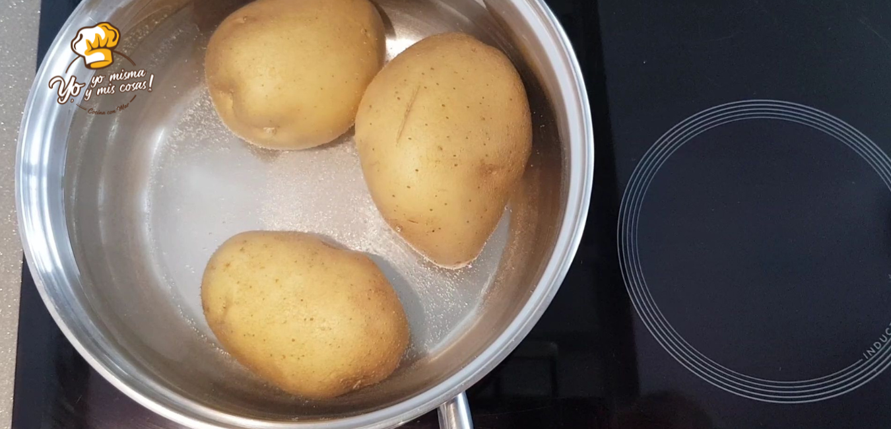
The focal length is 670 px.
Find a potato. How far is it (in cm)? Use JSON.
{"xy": [445, 144], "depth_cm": 28.9}
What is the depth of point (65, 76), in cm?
33.2
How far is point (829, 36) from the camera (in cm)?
34.0
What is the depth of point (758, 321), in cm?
31.9
